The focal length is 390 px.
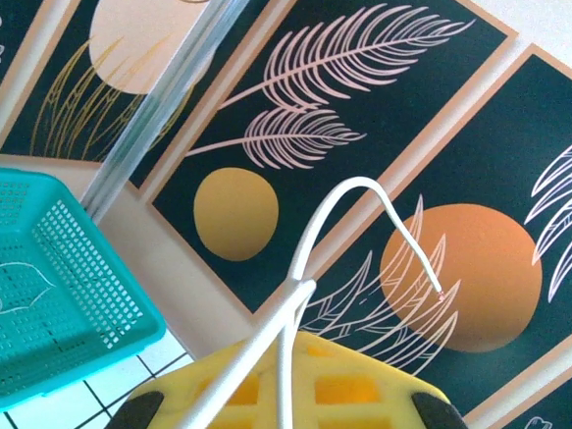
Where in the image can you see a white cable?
(296, 286)

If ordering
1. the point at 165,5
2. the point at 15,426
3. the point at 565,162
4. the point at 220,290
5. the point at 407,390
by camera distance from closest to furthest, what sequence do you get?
the point at 407,390, the point at 15,426, the point at 565,162, the point at 165,5, the point at 220,290

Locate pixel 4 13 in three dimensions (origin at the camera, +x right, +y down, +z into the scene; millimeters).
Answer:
(-339, -242, 450)

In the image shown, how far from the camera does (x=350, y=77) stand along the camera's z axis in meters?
0.64

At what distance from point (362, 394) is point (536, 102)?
616 mm

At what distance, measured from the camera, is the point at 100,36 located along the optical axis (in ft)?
1.86

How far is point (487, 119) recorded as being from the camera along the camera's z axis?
1.878 ft

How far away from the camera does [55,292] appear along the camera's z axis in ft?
1.94

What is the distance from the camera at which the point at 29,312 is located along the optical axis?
1.773 feet

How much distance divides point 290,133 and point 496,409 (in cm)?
54.6

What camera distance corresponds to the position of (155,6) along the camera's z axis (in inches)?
23.62

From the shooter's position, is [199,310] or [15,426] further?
[199,310]

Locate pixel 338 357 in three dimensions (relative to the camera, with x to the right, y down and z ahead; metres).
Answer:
(0.010, 0.028, 0.077)

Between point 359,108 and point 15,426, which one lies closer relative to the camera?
point 15,426

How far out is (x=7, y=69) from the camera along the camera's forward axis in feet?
1.64

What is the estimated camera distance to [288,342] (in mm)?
81

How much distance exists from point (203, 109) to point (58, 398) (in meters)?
0.52

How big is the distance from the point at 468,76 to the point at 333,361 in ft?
2.01
